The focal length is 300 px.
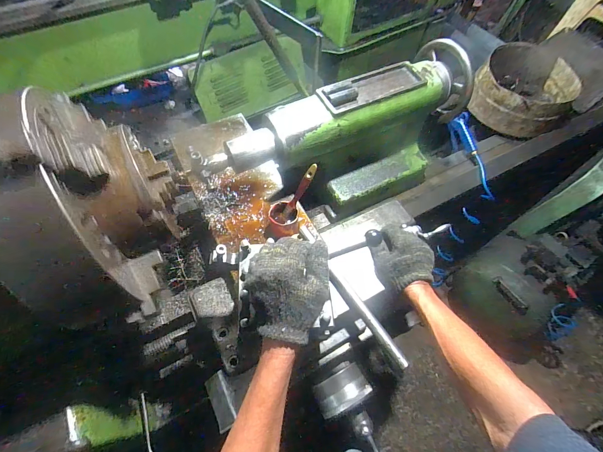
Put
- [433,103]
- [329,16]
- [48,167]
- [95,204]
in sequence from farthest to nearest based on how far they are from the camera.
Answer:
[329,16]
[433,103]
[95,204]
[48,167]

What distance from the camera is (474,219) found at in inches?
39.00

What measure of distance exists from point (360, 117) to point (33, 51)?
4.345ft

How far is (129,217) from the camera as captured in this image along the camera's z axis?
48.6cm

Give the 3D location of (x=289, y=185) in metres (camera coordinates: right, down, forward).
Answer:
(-0.032, -0.101, 0.749)

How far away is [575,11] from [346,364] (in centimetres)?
223.1

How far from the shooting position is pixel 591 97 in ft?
3.586

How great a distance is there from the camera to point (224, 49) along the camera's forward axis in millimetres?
1436

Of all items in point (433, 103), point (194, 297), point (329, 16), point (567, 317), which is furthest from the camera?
point (329, 16)

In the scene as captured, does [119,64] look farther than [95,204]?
Yes

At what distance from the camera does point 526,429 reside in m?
0.272

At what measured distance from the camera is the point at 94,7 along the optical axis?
1.125 m

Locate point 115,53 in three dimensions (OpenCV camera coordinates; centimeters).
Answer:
(-79.2, -73.4, 127.0)

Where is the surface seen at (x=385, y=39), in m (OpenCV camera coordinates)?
(0.467, -1.043, 1.664)

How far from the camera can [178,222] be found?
853 millimetres

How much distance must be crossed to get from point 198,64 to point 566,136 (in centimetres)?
155.2

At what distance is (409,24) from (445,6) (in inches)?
13.32

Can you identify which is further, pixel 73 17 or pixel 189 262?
pixel 73 17

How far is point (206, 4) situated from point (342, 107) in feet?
3.461

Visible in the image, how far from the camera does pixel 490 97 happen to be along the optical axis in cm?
93.1

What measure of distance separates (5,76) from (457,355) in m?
1.690

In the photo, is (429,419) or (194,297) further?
(429,419)

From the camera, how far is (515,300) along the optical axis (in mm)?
1069
